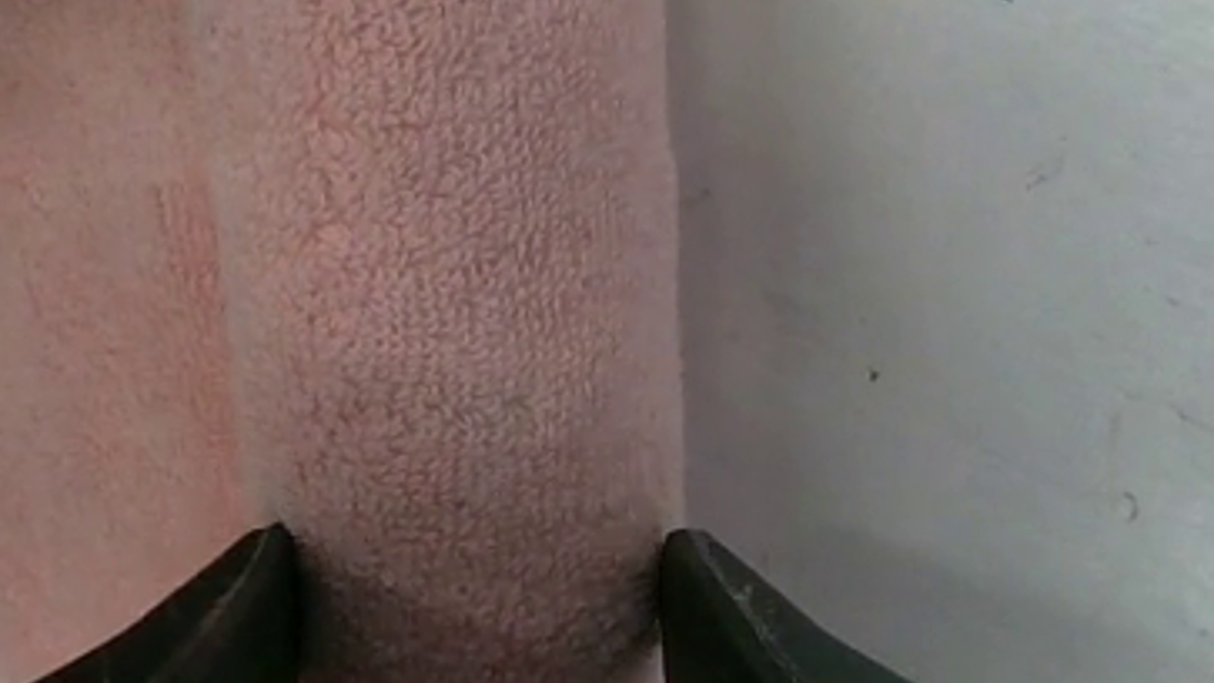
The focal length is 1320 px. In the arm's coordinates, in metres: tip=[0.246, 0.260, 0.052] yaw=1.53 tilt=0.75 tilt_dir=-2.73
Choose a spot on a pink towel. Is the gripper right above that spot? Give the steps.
Pink towel: at (155, 162)
Where the gripper would land: (479, 561)
Error right in the image ≈ -0.061 m
Error up in the image ≈ 0.043 m
Image right, in the arm's axes = (cos(yaw), sin(yaw)) = (cos(1.53), sin(1.53)) = (0.041, 0.999)
Image up, in the arm's axes = (-sin(yaw), cos(yaw)) = (-0.999, 0.041)
Move = error right × image right + error up × image up = -0.061 × (0.041, 0.999) + 0.043 × (-0.999, 0.041) = (-0.045, -0.059) m
New position = tip + move = (0.246, 0.260) + (-0.045, -0.059) = (0.201, 0.201) m
Length of the move = √((-0.045)² + (-0.059)²) = 0.074 m
Lined up (within 0.02 m)? 0.074 ≥ 0.02, so no
